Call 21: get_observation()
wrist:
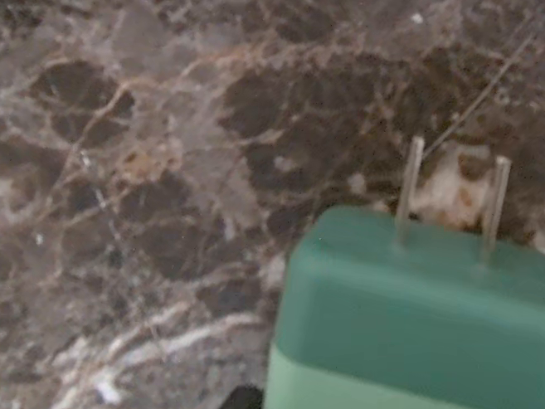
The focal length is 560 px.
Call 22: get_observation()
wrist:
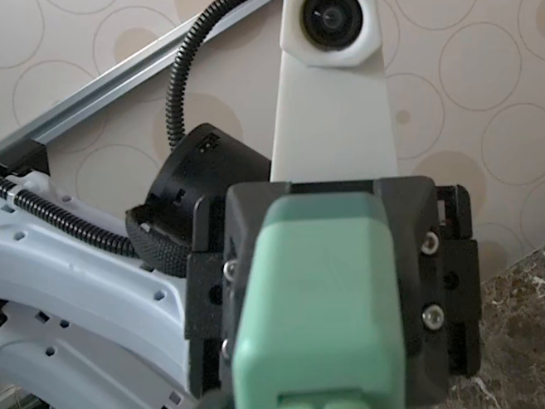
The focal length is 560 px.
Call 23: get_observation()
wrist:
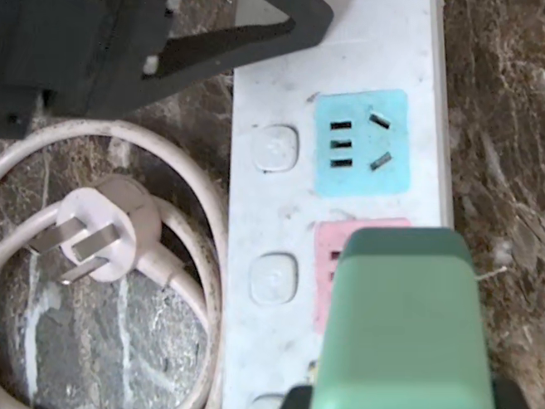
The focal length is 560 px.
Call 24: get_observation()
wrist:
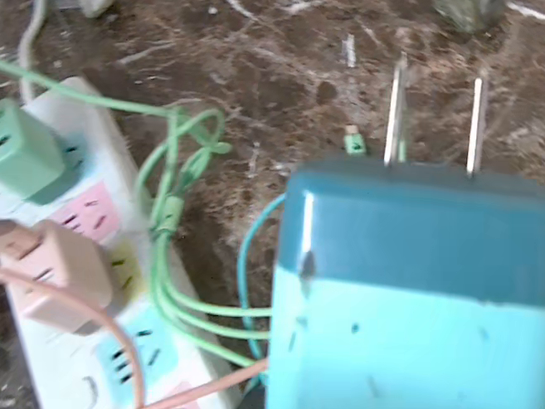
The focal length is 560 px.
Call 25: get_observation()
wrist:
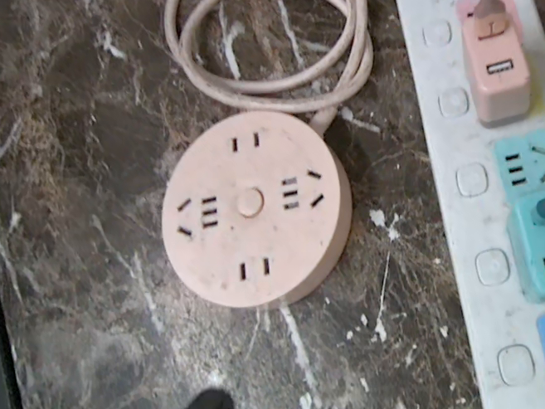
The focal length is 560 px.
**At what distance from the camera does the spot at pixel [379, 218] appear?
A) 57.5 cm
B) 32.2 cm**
B

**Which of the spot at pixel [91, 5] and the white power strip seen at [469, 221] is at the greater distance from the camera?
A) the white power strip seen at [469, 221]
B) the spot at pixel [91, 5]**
B

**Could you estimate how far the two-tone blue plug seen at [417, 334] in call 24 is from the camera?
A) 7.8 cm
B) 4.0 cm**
A

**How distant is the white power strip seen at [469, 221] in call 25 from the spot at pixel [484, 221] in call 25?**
0.8 cm

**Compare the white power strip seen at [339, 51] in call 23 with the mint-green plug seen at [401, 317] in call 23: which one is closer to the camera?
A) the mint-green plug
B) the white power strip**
A

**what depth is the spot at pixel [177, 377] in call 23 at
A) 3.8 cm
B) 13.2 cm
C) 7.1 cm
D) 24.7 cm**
D

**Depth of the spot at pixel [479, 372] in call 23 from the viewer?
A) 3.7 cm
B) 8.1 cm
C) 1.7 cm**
B

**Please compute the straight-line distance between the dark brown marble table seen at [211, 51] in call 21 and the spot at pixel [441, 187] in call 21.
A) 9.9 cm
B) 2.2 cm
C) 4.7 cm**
C

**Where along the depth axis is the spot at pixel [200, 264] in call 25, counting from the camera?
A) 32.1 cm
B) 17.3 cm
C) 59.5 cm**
A

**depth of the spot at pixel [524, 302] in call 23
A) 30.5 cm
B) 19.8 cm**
B

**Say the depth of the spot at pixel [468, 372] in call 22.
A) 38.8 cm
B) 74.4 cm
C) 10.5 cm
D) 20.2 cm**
D

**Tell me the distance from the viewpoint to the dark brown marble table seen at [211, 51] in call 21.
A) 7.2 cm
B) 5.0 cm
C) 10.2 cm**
C

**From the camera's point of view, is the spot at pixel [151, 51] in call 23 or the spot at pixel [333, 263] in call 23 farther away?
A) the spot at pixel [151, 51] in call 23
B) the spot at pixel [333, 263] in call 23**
B

